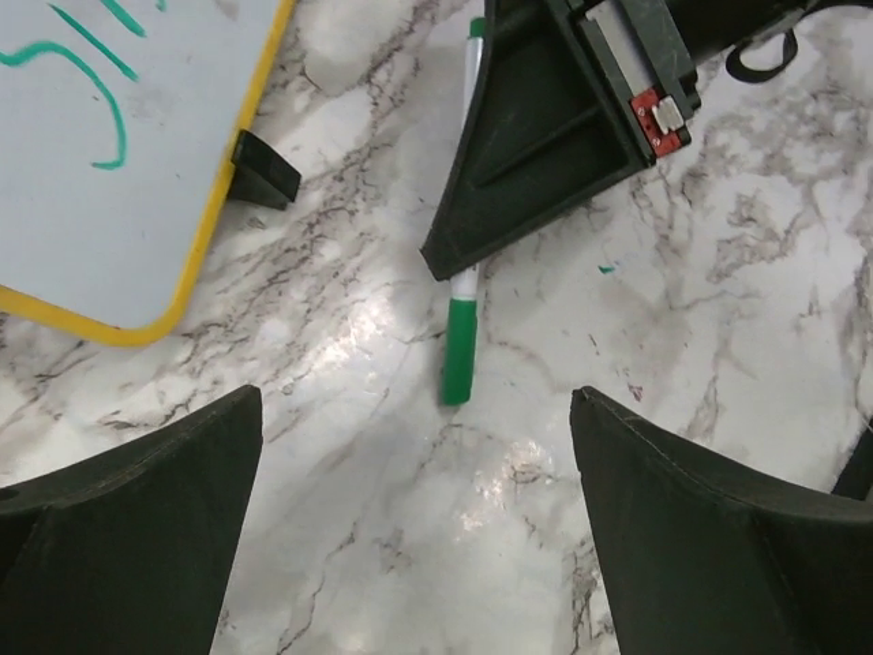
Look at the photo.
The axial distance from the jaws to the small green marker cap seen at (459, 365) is 4.5 cm.
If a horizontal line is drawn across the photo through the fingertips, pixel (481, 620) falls below it.
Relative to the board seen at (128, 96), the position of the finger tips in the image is lower.
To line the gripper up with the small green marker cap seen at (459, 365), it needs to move 1.4 cm to the right.
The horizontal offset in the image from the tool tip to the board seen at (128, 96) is 9.1 cm to the left.
